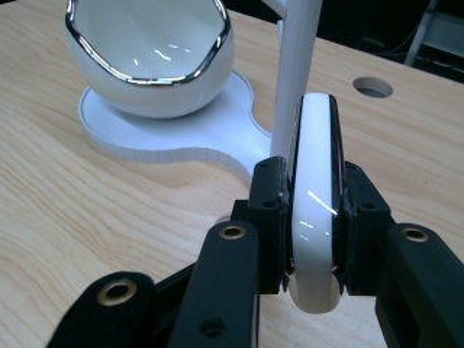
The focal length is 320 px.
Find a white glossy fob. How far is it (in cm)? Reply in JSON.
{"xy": [316, 158], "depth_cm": 9.1}
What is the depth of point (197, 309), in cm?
5.2
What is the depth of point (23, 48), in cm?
38.8
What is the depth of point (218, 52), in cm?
24.8
